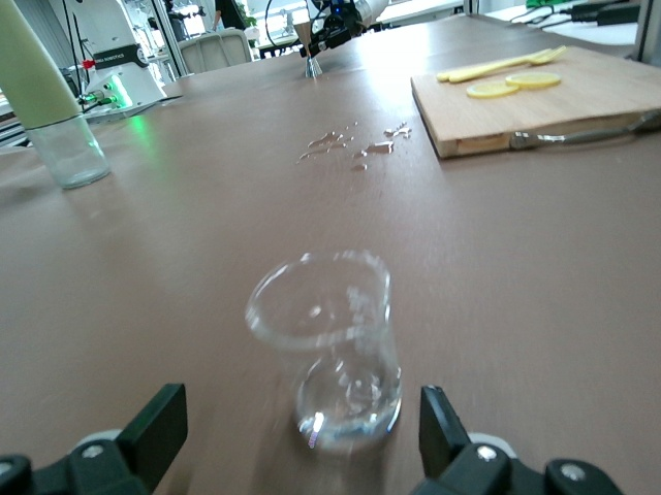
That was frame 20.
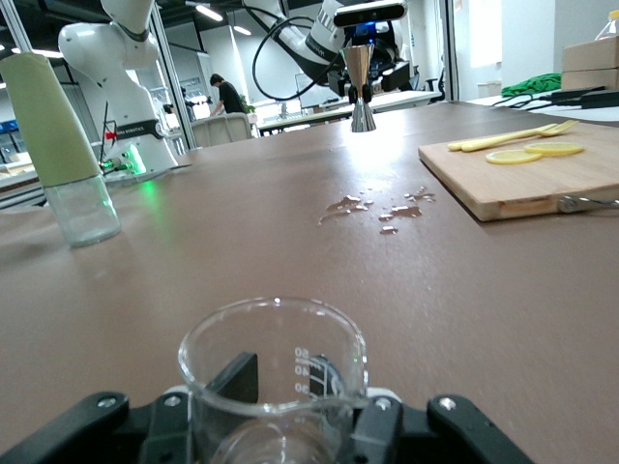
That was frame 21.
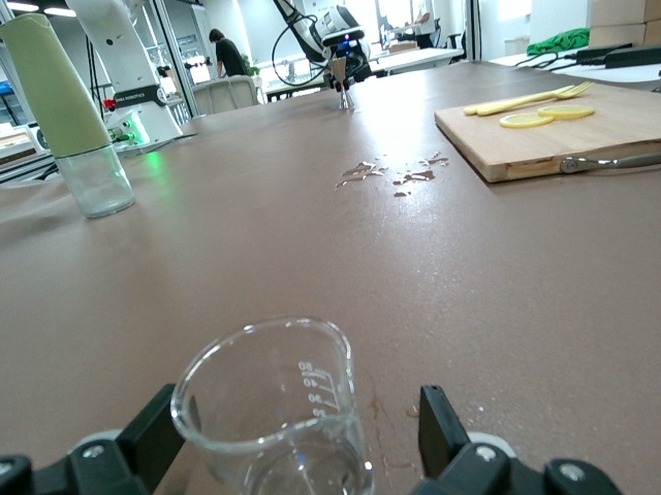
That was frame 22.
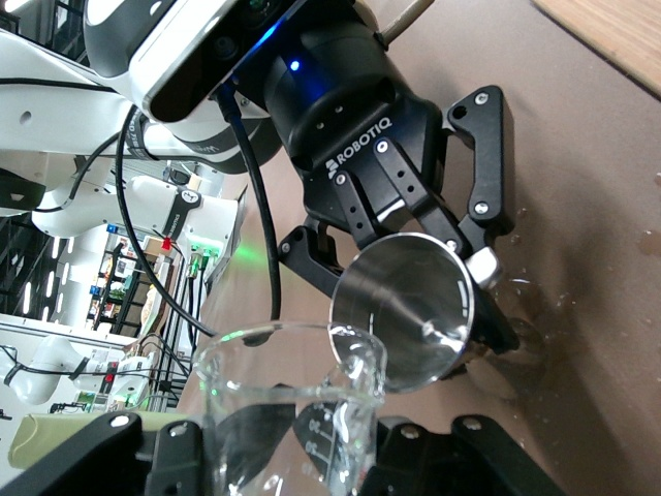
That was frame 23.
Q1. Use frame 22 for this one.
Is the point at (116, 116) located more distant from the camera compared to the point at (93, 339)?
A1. yes

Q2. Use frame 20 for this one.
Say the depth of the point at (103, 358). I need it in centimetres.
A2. 22.2 centimeters

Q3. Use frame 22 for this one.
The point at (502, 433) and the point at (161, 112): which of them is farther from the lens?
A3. the point at (161, 112)

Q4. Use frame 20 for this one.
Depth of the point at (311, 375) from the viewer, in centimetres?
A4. 18.3 centimeters

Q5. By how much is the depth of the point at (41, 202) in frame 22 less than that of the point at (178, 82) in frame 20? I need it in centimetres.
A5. 77.6 centimeters

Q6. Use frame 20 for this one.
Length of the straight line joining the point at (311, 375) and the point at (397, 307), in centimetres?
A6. 5.8 centimeters

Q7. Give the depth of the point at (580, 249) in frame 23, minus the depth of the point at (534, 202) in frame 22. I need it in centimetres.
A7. -10.1 centimeters

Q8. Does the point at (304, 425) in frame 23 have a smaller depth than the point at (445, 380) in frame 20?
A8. yes

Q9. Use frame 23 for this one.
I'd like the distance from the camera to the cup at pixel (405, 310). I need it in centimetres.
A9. 15.3 centimeters

